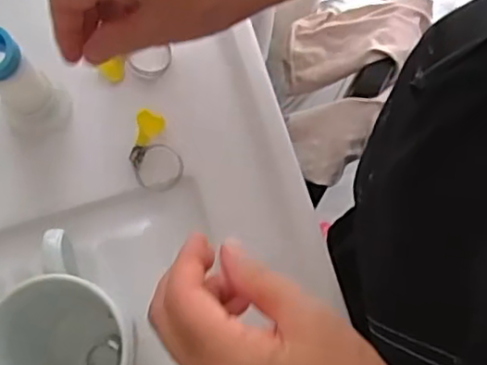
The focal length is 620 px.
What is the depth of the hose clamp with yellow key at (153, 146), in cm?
43.4
